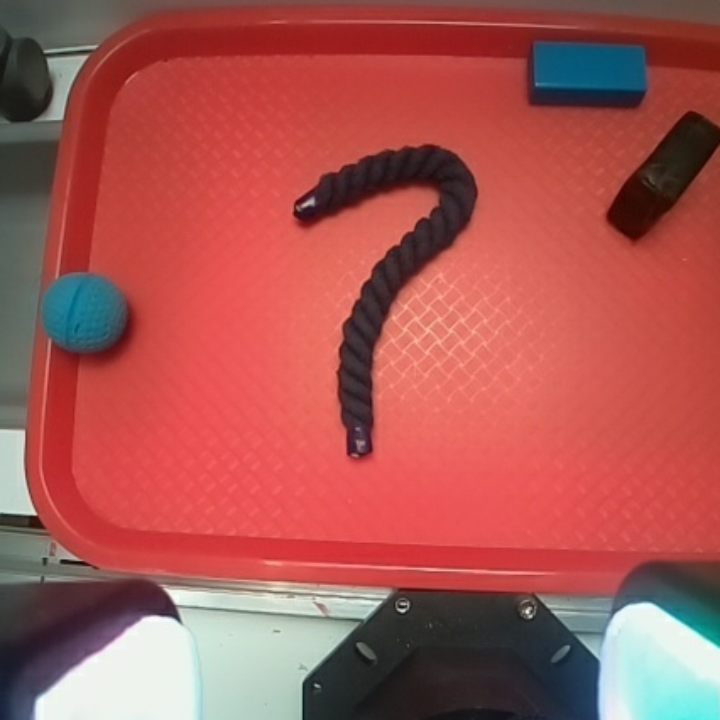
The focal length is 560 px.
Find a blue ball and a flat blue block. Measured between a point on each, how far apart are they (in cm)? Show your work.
Blue ball: pixel (87, 315), depth ~ 26.9 cm
Flat blue block: pixel (587, 75), depth ~ 28.7 cm
Difference across the image ~ 28.7 cm
Depth difference = 28.7 - 26.9 = 1.8 cm
Straight-line distance = sqrt(difference across the image**2 + depth difference**2) = sqrt(28.7**2 + 1.8**2) = 28.8 cm
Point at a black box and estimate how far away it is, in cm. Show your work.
Pixel: (666, 174)
Edge pixels: (646, 160), (683, 192)
Size in the image = sqrt((683 - 646)**2 + (192 - 160)**2) = 49 px
Real size ~ 2.3 cm
Distance from the camera = focal length * real size / size in the image = 560 * 2.3 / 49 = 26.3 cm
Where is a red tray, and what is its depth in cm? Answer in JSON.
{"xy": [207, 490], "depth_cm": 28.7}
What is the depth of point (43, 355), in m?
0.28
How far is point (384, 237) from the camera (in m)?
0.29
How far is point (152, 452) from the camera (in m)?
0.29
